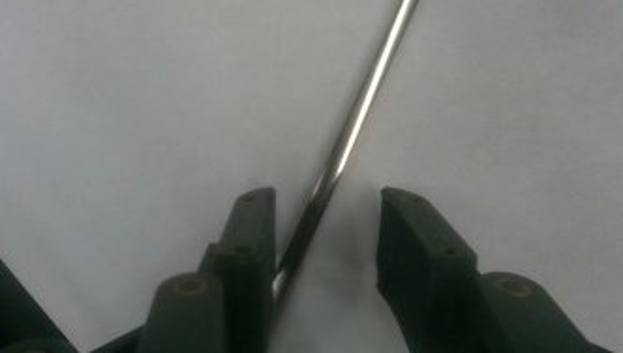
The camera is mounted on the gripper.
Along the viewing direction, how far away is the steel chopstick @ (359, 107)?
It's 0.112 metres away.
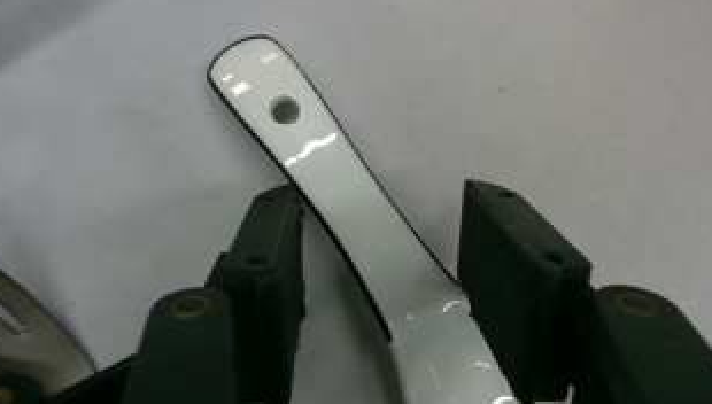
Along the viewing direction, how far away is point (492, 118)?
It's 0.120 metres away.
